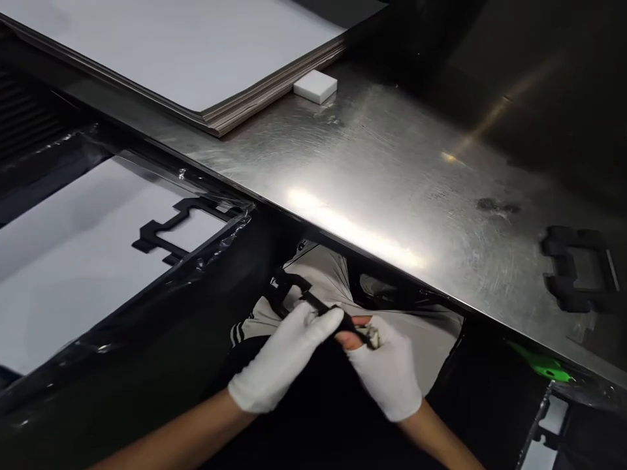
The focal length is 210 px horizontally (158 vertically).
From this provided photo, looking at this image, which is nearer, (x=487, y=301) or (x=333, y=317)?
(x=333, y=317)

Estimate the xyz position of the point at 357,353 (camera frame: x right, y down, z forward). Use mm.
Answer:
(54, 187, 250)

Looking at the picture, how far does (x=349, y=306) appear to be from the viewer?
0.45 meters

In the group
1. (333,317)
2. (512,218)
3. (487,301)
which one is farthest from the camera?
(512,218)

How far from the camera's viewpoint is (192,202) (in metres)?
0.52

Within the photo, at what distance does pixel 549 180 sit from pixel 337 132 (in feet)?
1.48

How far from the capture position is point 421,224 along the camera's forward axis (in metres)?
0.30

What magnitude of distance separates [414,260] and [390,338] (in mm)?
138

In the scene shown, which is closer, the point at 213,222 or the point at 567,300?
the point at 567,300

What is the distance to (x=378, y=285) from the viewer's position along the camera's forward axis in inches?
29.42

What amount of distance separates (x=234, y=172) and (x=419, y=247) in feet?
1.01

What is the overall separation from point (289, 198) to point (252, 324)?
32.4 centimetres

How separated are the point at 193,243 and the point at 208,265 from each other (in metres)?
0.10

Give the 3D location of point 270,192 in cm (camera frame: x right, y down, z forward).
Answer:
(-5.7, -8.2, 32.8)

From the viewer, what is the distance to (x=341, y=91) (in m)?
0.38

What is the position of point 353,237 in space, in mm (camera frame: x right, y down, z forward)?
(58, 5, 301)

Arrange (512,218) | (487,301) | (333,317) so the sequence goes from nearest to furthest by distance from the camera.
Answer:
(333,317)
(487,301)
(512,218)

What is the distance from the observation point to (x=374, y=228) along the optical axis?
0.30 metres

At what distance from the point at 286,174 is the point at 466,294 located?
14.35 inches

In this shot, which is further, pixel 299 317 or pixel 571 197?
pixel 571 197

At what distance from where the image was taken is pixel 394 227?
0.30m

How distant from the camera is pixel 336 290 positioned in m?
0.47

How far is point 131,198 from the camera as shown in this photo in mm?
540
